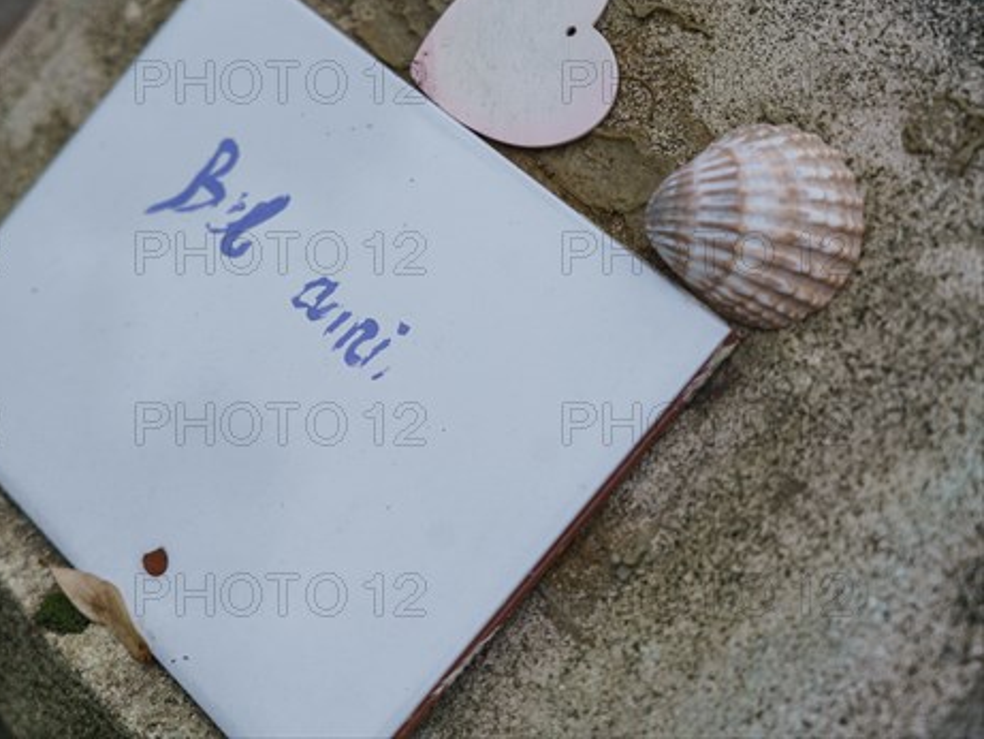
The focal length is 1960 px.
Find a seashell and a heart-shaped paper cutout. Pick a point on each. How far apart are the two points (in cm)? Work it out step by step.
Seashell: at (760, 225), depth ≈ 37.0 cm
Heart-shaped paper cutout: at (528, 43), depth ≈ 40.5 cm
Offset in the image plane ≈ 5.6 cm
Depth offset = 40.5 - 37.0 = 3.5 cm
Distance = sqrt(offset in the image plane^2 + depth offset^2) = sqrt(5.6^2 + 3.5^2) = 6.6 cm
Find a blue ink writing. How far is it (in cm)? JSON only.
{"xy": [242, 244], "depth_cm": 41.4}
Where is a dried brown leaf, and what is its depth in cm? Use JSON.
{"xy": [103, 607], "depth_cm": 40.6}
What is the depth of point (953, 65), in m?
0.37
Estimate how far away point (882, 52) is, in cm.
38.0
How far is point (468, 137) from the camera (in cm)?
40.1
